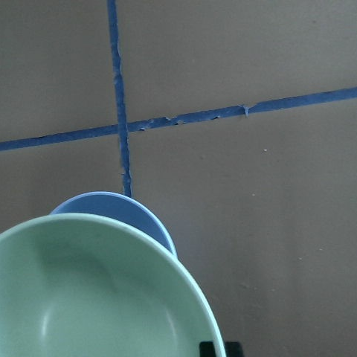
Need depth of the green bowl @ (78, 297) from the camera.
Somewhere near 20.1 cm.
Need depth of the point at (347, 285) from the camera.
Somewhere near 30.0 cm.
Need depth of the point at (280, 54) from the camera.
Somewhere near 33.1 cm.
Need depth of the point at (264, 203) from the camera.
Somewhere near 32.3 cm.
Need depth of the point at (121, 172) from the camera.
Somewhere near 35.9 cm.
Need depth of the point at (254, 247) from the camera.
Somewhere near 32.1 cm.
